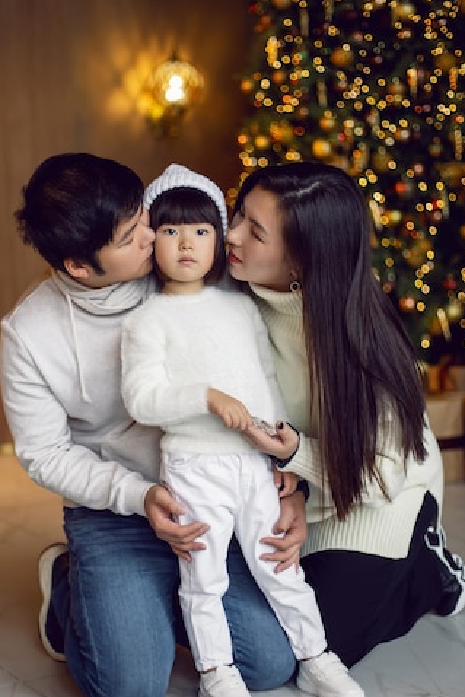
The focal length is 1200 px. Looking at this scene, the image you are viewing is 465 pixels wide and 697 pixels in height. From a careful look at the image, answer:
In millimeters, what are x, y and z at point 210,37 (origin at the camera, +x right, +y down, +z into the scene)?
(-121, -1724, 6613)

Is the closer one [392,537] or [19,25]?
[392,537]

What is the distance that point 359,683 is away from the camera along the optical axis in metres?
2.51

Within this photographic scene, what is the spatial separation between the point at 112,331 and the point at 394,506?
2.38 feet

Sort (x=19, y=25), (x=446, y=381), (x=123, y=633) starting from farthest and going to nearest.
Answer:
(x=19, y=25), (x=446, y=381), (x=123, y=633)

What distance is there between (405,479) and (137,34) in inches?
170

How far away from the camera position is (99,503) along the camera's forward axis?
2489 mm

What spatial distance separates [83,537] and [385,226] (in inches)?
99.5

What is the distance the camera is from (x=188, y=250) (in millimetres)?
2401

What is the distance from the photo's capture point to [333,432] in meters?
2.45

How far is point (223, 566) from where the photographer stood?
2382mm

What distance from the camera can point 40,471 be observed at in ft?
8.31

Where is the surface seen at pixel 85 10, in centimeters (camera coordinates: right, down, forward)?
(-77, -177, 625)

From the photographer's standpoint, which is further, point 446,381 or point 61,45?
point 61,45

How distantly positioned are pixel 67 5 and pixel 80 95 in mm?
462

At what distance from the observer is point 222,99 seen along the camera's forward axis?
6.71m

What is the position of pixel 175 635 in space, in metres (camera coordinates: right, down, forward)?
(-0.12, 0.61, 2.56)

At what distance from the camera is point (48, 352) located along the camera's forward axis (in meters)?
2.56

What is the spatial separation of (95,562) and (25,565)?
114 cm

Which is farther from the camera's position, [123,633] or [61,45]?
[61,45]

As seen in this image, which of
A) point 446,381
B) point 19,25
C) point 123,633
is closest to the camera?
point 123,633

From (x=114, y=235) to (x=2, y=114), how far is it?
12.6 ft

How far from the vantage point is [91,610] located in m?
2.46
